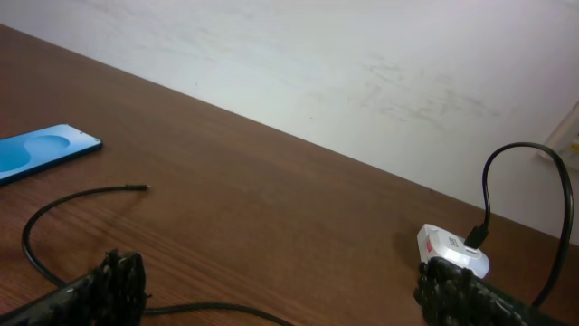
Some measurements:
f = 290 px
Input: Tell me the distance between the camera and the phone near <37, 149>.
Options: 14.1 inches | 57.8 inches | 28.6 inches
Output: 14.1 inches
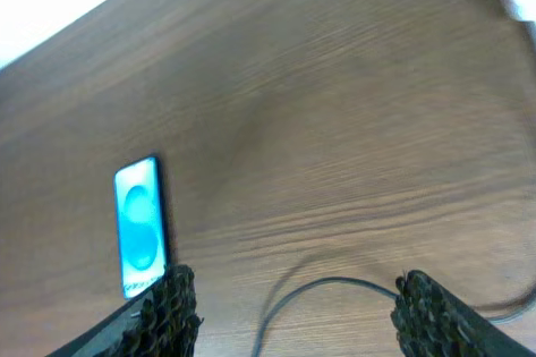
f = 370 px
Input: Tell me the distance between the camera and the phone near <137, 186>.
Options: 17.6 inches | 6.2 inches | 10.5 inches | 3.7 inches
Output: 17.6 inches
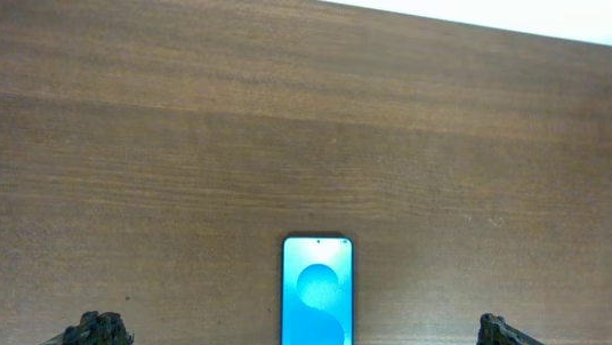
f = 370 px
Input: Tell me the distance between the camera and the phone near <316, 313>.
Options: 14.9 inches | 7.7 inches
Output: 14.9 inches
